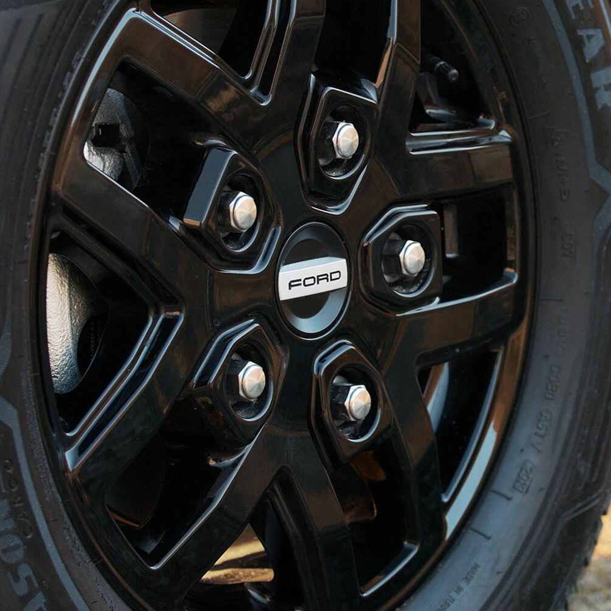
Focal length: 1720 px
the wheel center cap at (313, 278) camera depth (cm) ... 99
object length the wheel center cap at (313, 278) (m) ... 0.06
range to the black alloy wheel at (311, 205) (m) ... 0.98
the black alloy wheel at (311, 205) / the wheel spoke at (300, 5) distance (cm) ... 11
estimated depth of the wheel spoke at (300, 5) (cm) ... 95
